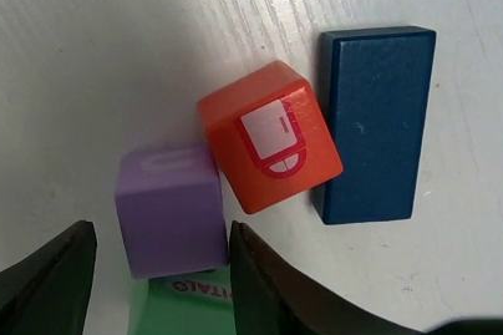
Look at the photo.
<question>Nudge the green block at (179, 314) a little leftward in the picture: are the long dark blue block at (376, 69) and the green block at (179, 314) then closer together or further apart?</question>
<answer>Further apart</answer>
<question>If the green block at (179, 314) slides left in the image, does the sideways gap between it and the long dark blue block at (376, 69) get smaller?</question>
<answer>No</answer>
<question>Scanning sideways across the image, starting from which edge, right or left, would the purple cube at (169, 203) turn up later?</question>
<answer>Right</answer>
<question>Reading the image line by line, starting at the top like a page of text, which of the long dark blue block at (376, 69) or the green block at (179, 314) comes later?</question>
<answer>The green block</answer>
